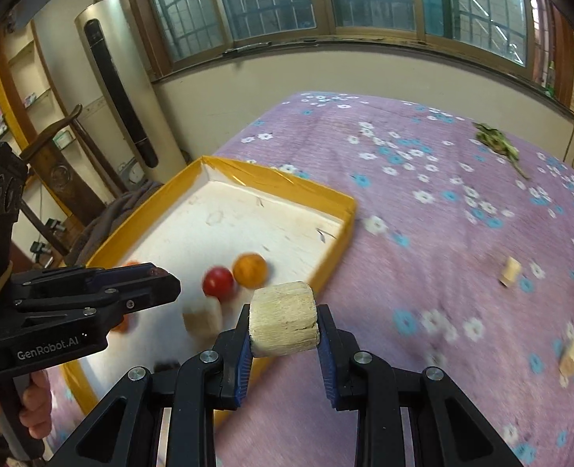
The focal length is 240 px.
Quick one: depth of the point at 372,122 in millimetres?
394 mm.

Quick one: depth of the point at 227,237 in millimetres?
265 mm.

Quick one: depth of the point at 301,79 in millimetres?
1110 mm.

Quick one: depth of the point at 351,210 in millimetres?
214 mm.

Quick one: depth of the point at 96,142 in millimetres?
1283 mm.

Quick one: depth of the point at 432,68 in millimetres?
755 mm.

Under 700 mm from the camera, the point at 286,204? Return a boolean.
True

